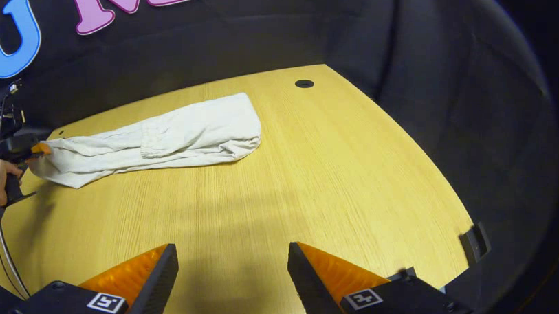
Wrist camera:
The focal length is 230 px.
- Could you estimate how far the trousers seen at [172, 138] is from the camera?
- About 42.5 cm
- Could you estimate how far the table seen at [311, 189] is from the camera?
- About 35.3 cm
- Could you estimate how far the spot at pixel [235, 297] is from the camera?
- About 23.0 cm
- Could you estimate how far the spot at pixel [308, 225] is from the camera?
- About 30.8 cm
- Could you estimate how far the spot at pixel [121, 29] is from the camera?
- About 36.0 cm
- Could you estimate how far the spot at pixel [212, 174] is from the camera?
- About 38.8 cm
